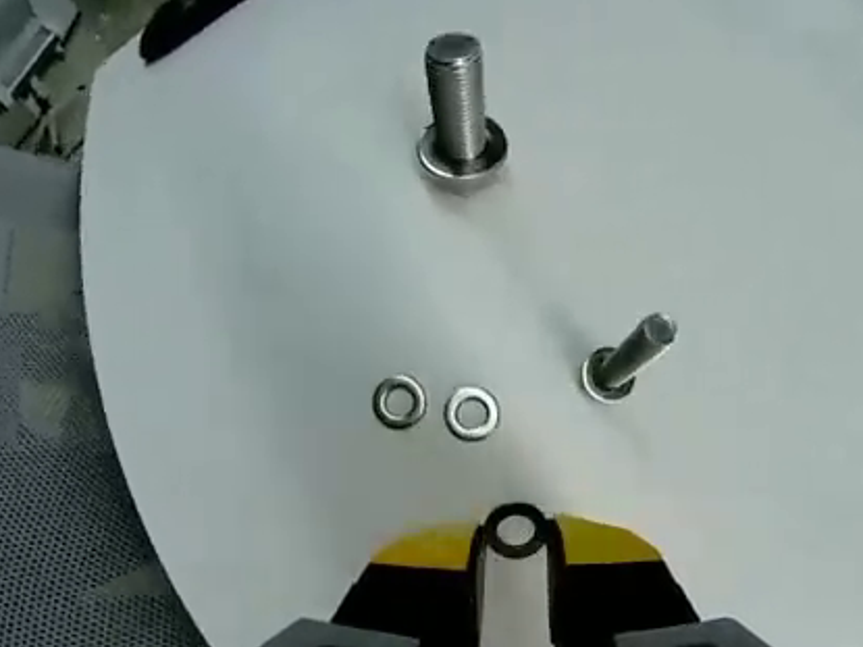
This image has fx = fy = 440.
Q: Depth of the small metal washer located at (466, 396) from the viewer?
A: 0.156 meters.
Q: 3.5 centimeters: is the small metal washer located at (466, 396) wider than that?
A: No.
